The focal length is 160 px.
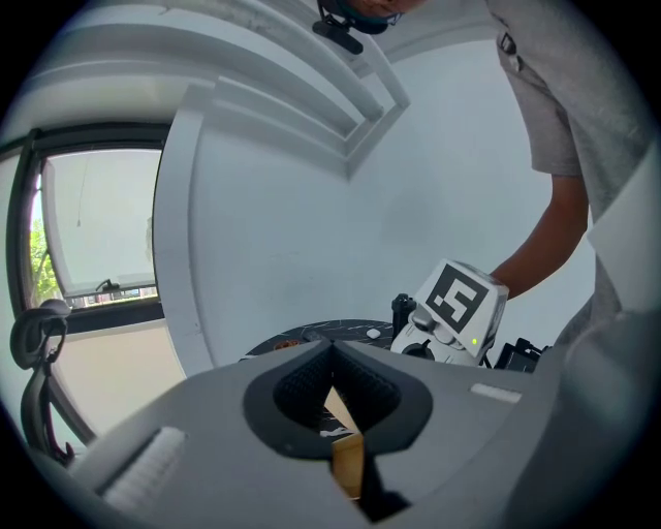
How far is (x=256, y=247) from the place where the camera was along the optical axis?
0.610 metres

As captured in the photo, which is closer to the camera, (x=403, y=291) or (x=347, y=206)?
(x=403, y=291)

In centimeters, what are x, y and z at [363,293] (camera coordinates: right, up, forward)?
(24.6, -21.5, 107.5)

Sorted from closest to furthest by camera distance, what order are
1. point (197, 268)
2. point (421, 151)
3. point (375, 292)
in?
1. point (197, 268)
2. point (421, 151)
3. point (375, 292)

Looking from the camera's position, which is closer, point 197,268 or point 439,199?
point 197,268

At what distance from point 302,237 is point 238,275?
1.173ft

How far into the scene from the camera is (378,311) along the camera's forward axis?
1.009 meters

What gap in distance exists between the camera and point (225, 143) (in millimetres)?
461

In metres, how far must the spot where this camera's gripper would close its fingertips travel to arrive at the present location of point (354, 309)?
1.070

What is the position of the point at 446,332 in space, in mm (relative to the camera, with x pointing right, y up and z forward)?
(130, -75, 139)

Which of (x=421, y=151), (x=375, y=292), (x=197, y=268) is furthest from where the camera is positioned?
(x=375, y=292)

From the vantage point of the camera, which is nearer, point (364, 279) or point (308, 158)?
point (308, 158)

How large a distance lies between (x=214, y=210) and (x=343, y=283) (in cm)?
81.8

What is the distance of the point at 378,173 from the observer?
34.09 inches

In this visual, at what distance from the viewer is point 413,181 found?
0.735 m

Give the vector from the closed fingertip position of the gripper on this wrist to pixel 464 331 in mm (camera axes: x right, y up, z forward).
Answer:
(118, -9, 0)

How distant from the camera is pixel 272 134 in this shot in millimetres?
599

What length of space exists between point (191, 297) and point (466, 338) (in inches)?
25.41

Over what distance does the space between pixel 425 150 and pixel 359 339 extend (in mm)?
1013

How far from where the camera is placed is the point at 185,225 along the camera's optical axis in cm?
38.8

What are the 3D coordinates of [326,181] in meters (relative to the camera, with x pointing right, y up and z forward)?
(-0.008, 0.499, 0.879)

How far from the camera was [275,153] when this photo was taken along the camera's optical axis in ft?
2.058

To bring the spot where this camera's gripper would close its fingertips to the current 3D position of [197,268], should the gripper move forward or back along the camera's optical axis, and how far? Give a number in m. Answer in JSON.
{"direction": "forward", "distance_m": 0.341}

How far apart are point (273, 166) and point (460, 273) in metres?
0.779

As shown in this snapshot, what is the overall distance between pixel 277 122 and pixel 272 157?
0.717ft

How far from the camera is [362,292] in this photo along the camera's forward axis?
1078 millimetres

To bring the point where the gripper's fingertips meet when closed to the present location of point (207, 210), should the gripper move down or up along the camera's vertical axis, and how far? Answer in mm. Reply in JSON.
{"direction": "up", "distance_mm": 244}
